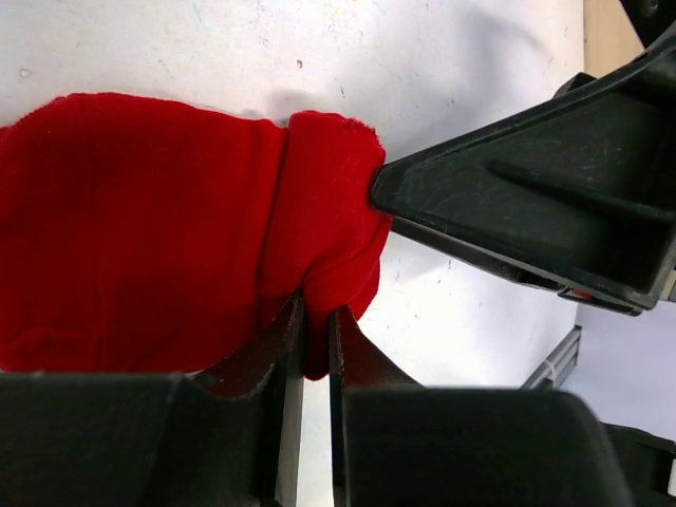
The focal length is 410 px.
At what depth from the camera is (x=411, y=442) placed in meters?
0.03

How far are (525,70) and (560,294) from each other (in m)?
0.23

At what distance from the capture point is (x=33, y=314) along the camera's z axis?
99mm

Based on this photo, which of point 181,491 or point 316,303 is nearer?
point 181,491

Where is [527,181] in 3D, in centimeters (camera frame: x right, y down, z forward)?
(5.5, -2.2, 11.8)

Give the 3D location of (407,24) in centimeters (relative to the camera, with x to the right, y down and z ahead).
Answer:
(3.4, -11.2, 19.8)

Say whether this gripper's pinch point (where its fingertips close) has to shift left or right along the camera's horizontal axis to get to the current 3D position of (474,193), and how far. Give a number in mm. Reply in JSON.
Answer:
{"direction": "right", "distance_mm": 47}

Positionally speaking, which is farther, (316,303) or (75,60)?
(316,303)

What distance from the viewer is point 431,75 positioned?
222mm

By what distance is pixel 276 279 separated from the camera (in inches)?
5.09

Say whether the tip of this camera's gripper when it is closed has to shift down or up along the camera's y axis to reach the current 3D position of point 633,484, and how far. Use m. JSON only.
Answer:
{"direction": "down", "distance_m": 0.193}

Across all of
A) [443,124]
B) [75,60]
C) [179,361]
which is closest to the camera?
[75,60]

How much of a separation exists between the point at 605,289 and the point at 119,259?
12.8 cm

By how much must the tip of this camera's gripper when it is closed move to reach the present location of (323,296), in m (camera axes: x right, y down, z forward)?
(0.002, -0.005, -0.019)

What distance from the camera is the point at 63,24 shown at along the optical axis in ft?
0.32

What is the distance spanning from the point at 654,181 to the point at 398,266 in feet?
0.43

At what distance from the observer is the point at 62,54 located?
99 mm

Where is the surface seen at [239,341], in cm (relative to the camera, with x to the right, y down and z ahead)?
(-3.1, 2.7, 13.1)

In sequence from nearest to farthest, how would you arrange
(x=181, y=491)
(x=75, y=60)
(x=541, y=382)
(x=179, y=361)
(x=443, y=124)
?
(x=181, y=491) → (x=75, y=60) → (x=179, y=361) → (x=443, y=124) → (x=541, y=382)

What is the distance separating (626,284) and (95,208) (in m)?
0.14

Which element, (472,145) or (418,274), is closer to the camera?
(472,145)

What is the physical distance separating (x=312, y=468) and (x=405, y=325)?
18.9 cm

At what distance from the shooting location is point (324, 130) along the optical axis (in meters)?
0.12

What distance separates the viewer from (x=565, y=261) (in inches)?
4.71

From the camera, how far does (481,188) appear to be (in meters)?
0.12

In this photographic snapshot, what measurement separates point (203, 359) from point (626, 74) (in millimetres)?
145

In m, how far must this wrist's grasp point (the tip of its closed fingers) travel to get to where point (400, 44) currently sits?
0.13
